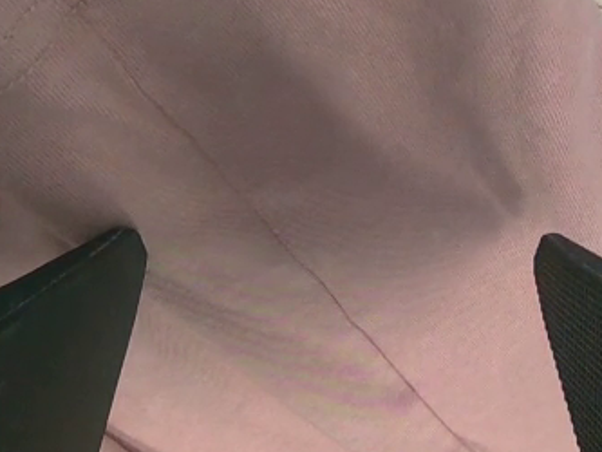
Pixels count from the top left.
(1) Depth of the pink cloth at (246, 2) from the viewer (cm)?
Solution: 13.2
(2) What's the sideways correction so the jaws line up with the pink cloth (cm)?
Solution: 1.6 to the left
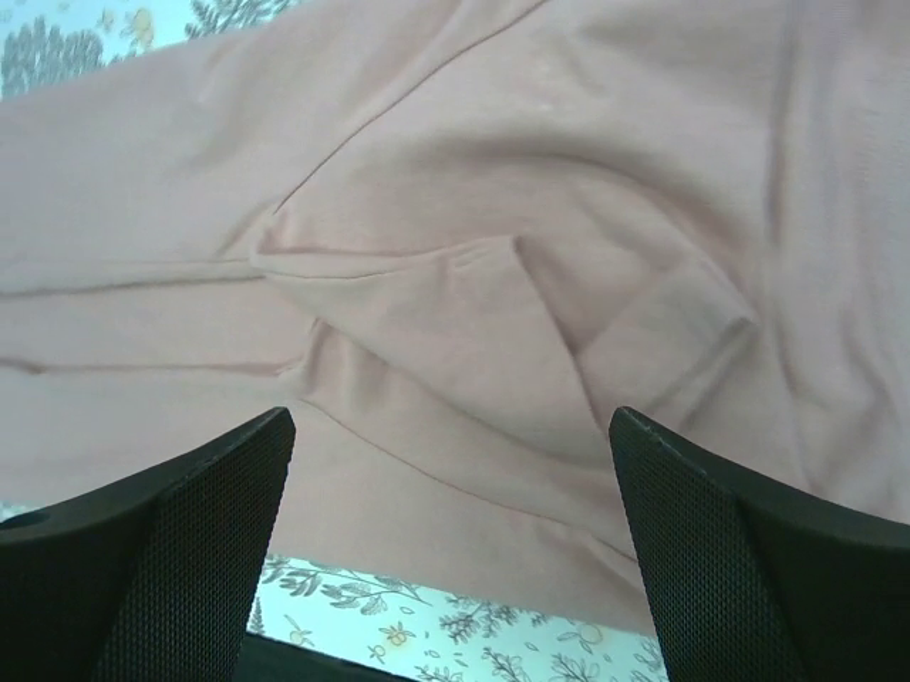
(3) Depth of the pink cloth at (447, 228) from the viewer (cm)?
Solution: 22.6
